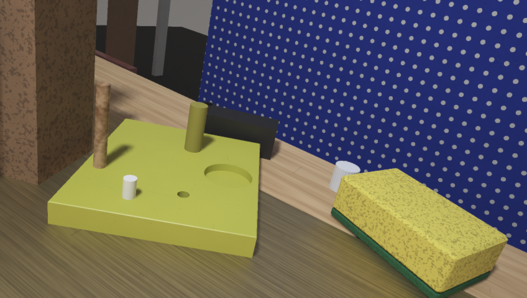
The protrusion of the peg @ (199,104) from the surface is 3.9 cm.
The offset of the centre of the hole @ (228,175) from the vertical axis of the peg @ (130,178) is 7.9 cm.
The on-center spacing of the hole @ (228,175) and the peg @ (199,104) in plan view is 4.8 cm.
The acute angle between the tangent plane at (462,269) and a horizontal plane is 90°.
